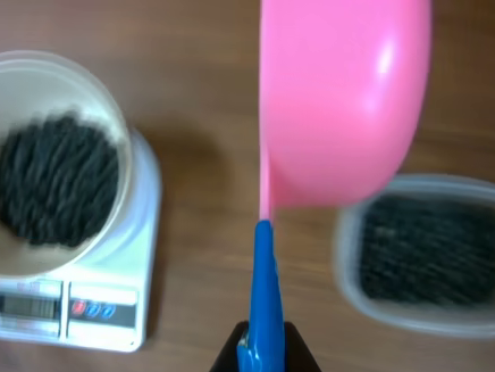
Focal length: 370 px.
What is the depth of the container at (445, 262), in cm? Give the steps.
Real span ≈ 12.3 cm
Edges: (437, 333), (455, 176)
Span in pixels = √((455 - 437)² + (333 - 176)²) = 158 px
Depth = focal length × real span / span in pixels = 370 × 12.3 / 158 = 28.8 cm
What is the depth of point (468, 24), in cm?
37.3
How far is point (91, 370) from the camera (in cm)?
36.1
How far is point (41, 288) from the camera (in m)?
0.346
